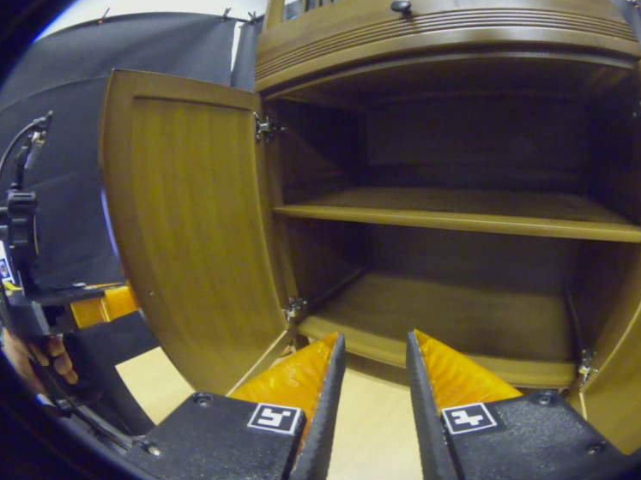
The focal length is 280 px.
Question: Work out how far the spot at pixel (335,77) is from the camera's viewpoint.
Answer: Around 33.0 cm

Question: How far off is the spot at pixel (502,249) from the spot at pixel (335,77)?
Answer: Around 57.6 cm

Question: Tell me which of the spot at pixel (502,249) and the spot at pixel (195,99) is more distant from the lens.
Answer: The spot at pixel (502,249)

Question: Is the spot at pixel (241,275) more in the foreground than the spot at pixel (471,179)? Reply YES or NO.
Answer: YES

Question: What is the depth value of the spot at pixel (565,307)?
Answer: Around 43.8 cm

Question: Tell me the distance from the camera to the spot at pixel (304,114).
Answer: Around 49.4 cm

